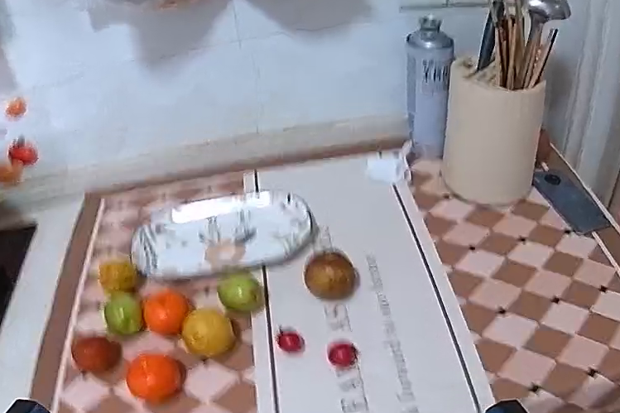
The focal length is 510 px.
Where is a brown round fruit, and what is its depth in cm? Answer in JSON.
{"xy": [332, 276], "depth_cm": 65.8}
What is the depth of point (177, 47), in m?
0.791
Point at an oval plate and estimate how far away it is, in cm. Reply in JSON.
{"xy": [212, 235], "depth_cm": 80.5}
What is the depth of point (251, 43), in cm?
79.8
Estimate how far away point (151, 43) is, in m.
0.781
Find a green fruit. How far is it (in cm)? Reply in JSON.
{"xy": [120, 309], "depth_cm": 67.4}
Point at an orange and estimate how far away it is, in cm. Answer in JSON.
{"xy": [152, 376], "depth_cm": 59.5}
